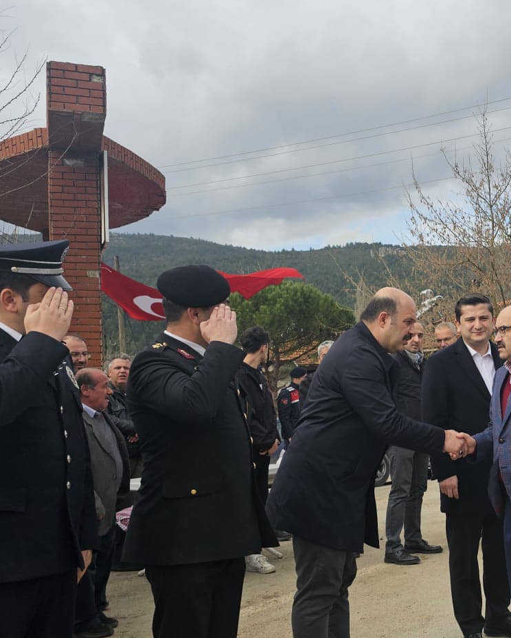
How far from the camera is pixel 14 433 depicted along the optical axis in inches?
105

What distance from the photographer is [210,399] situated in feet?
9.88

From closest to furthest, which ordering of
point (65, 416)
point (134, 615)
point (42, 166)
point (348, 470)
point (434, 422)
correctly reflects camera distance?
point (65, 416) → point (348, 470) → point (434, 422) → point (134, 615) → point (42, 166)

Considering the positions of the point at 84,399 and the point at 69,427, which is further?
the point at 84,399

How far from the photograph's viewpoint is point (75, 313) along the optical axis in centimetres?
898

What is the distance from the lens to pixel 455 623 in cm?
525

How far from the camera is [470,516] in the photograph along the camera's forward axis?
16.0 ft

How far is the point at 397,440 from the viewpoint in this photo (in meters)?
3.94

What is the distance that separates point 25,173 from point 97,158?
0.84 metres

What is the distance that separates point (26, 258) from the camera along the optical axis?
2790mm

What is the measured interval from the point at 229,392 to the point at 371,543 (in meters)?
1.28

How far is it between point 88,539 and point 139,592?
14.1 feet

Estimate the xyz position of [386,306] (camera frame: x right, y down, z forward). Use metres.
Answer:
(0.68, -0.07, 4.16)

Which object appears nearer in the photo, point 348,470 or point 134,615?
point 348,470

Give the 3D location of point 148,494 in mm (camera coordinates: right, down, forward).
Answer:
(-441, 729, 3305)

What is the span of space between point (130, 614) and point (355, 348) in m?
3.37

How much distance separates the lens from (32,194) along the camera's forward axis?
32.3ft

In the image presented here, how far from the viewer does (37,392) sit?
2579 mm

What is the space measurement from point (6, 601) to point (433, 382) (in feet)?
10.7

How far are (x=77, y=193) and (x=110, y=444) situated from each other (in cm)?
399

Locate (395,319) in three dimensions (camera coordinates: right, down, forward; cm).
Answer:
(73, 0, 414)

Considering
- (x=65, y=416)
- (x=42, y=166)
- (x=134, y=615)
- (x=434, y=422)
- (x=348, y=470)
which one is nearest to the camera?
(x=65, y=416)
